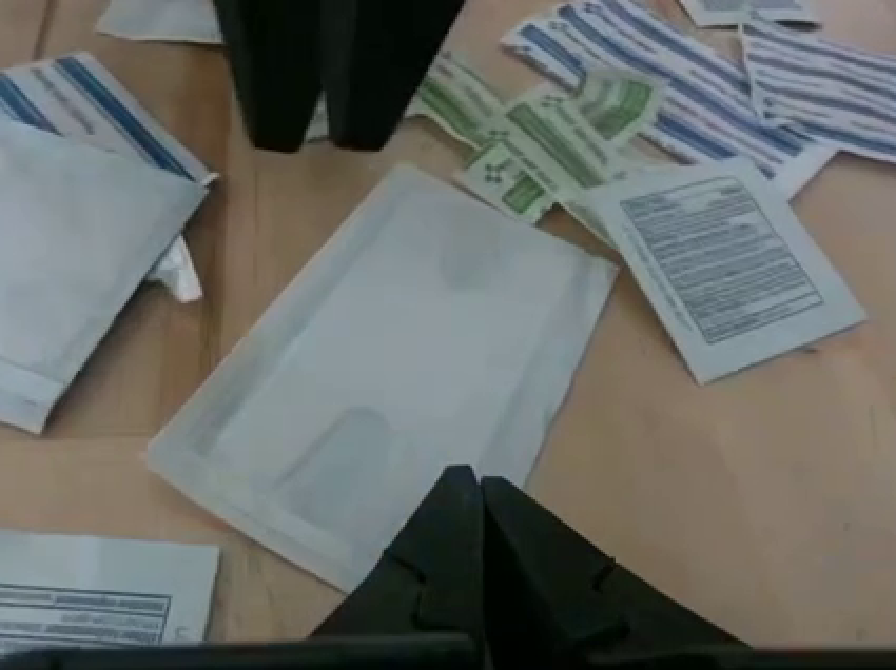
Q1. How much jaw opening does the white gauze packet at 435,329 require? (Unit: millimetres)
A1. 56 millimetres

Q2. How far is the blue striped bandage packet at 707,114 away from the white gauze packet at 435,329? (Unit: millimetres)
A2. 106 millimetres

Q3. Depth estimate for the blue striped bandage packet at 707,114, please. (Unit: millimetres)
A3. 179 millimetres

